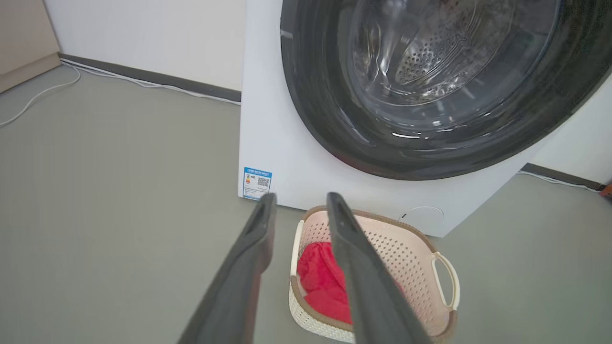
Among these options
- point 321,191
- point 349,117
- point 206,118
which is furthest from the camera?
point 206,118

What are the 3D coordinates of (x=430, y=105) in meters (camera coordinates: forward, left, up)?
(0.429, -0.234, 0.109)

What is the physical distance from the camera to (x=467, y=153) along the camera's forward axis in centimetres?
42.8

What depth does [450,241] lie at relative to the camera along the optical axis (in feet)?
2.192

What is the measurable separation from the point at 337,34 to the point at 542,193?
3.931 feet

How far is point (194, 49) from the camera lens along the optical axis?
933mm

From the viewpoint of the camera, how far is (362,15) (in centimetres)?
33.8

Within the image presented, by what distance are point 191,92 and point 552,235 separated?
150.0 cm

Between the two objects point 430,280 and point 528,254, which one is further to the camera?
point 528,254

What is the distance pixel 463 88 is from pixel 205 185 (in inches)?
25.36

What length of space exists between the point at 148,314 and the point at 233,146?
1.665 feet

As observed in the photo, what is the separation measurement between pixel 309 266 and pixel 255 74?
15.52 inches

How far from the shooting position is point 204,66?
0.975 m

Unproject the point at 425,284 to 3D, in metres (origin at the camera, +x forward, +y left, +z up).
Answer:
(0.469, -0.250, -0.248)

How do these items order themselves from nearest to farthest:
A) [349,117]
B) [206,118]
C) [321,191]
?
[349,117] < [321,191] < [206,118]

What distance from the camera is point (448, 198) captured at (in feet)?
1.826

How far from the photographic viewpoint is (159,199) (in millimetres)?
594

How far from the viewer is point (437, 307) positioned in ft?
1.401

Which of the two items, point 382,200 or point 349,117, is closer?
point 349,117

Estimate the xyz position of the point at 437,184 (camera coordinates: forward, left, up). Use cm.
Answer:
(52.8, -30.5, -4.8)

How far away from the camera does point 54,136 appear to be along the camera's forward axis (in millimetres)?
676

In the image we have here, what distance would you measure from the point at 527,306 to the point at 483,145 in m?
0.491
